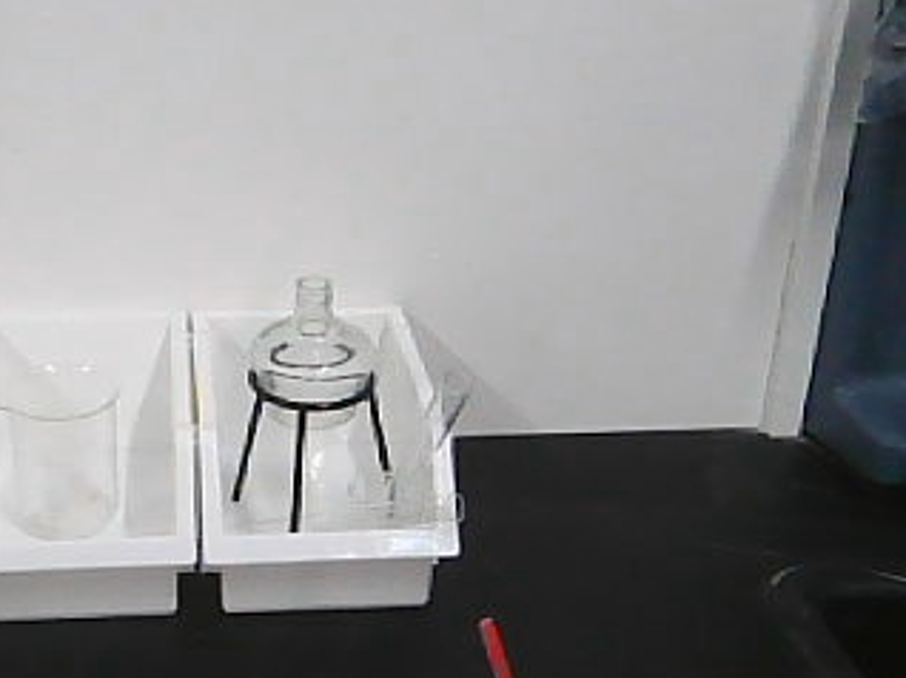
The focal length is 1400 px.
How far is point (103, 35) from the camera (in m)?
0.94
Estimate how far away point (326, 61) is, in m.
0.95
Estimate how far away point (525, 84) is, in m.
0.97
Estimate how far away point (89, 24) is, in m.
0.93
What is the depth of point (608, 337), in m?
1.05
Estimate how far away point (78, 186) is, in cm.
97.3
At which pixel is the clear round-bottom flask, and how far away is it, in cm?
(309, 371), 90.2 cm
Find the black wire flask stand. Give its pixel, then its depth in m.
(297, 445), 1.037 m
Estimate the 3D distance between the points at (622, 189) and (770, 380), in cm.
20.3
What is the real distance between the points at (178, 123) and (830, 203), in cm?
47.3
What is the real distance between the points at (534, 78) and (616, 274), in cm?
16.2
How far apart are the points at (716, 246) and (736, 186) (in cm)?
4.6
